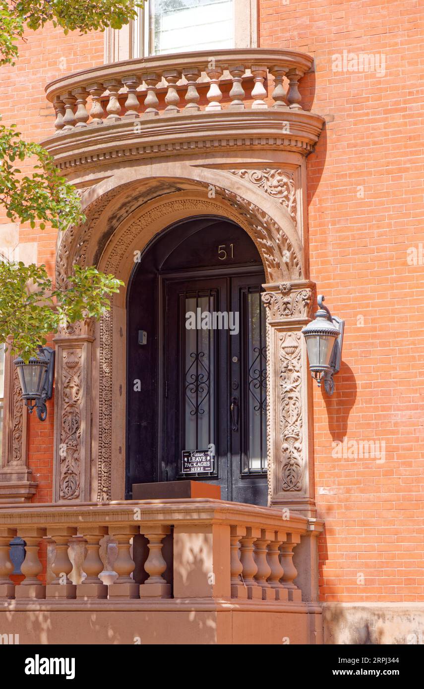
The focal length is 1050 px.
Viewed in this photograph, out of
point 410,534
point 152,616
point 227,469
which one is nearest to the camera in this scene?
point 152,616

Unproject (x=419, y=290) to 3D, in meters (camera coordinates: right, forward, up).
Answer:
(2.05, 10.38, 0.53)

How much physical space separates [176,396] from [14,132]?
3.53m

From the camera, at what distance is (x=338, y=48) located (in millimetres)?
11141

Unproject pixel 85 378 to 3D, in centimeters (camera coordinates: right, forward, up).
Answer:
(-139, 1159, -37)

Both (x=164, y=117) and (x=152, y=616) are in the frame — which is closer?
(x=152, y=616)

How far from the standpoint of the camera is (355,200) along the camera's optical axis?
10.8 metres

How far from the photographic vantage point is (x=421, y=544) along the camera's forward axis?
9.97 m

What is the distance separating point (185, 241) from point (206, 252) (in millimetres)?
310

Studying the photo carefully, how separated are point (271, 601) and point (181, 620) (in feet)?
4.98

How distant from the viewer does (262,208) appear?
35.7 feet

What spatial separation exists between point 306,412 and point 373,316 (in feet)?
3.86

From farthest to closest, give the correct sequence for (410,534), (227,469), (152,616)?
(227,469)
(410,534)
(152,616)

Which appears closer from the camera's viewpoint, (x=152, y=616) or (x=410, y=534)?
(x=152, y=616)

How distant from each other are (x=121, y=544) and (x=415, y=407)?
3.34m

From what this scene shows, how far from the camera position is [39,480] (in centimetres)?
1181

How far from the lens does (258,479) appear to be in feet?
38.5

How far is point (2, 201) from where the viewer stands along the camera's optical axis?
31.4 ft

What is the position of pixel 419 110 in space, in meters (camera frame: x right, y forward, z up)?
(2.10, 10.66, 2.37)

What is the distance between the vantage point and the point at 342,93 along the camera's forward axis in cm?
1105

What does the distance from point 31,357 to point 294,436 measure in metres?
3.05

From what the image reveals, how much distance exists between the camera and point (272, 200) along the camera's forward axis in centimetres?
1091

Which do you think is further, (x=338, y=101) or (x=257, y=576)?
(x=338, y=101)
